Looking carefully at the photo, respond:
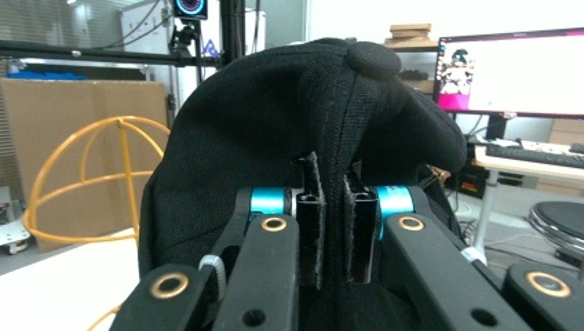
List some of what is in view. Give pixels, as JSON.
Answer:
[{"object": "cap", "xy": [289, 117]}]

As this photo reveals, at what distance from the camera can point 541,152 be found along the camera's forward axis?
1.249 metres

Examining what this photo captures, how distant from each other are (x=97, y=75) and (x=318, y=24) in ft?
8.374

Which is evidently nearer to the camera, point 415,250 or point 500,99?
point 415,250

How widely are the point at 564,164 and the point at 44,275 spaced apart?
1601mm

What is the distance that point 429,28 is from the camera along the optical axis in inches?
104.50

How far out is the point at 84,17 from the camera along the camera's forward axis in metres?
2.143

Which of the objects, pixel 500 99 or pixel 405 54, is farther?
pixel 405 54

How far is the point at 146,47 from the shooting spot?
185.5 cm

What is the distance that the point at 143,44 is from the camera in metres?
1.891

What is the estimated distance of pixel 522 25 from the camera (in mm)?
2348

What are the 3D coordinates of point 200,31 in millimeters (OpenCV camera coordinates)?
(-365, -539, 1193)

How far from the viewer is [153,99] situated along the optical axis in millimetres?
1798

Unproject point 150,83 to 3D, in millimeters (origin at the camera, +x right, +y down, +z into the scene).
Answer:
(-833, -487, 1762)

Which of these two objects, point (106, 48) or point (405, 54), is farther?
point (405, 54)

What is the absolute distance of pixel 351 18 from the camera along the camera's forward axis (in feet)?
10.662

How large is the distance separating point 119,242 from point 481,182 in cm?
264.5

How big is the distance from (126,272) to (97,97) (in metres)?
1.440
